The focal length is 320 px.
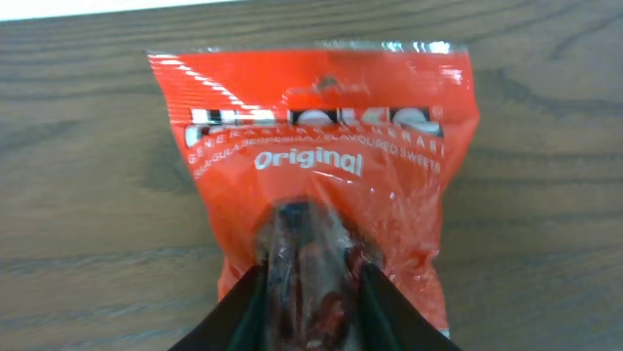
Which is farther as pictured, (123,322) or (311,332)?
(123,322)

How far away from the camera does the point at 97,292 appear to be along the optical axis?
4.67 inches

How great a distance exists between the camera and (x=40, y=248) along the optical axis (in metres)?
0.123

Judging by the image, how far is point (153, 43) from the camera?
0.160m

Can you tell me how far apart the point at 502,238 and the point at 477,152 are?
0.041m

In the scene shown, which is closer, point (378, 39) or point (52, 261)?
point (52, 261)

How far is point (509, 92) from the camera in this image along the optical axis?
0.163m

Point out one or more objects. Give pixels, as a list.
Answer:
- red packet (321, 127)

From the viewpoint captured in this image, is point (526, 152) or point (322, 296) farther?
point (526, 152)

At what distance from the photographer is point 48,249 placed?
0.403 feet

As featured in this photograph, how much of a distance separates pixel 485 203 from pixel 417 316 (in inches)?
3.87

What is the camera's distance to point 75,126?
14.2 cm

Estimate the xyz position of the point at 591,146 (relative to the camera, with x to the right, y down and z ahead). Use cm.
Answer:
(14.0, -1.3, 15.4)

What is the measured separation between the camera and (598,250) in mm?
137

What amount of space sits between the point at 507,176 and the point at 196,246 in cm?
14.2

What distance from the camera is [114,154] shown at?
0.138 metres

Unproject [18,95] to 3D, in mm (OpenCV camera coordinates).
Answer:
(-135, -37, 146)

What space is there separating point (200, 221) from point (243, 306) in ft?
0.230
